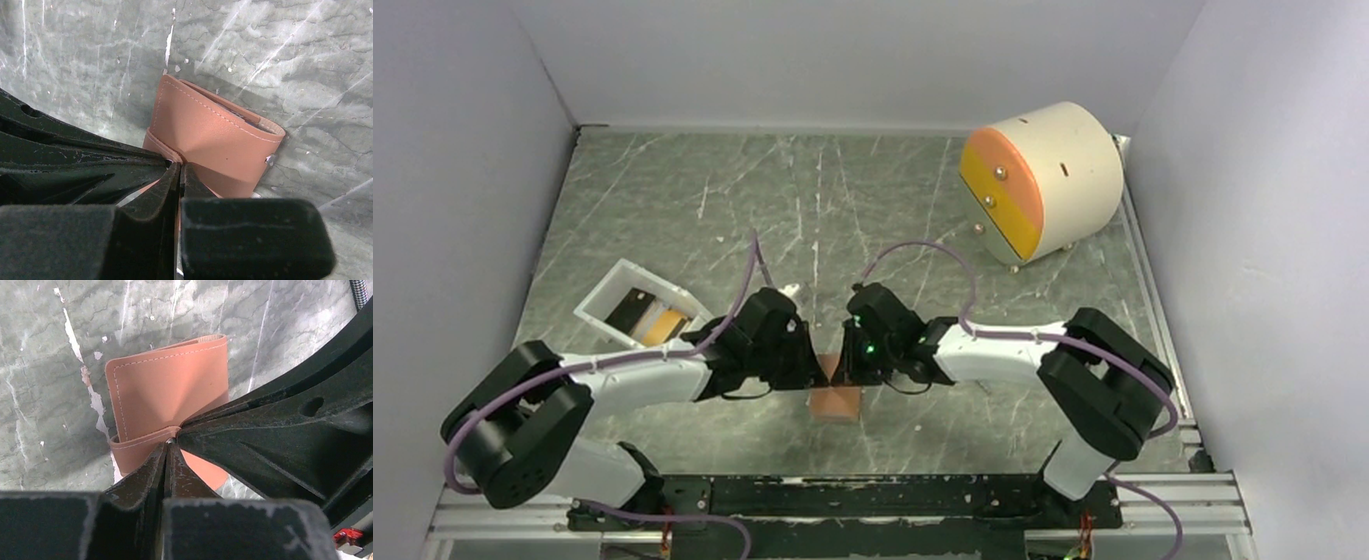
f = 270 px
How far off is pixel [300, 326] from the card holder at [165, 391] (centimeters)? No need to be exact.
14 cm

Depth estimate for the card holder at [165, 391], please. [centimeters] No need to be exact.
14 cm

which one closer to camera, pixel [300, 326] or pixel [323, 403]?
pixel [323, 403]

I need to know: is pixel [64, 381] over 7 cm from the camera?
yep

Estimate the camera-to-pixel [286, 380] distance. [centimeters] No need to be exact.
12 cm

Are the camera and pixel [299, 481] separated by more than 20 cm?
nope

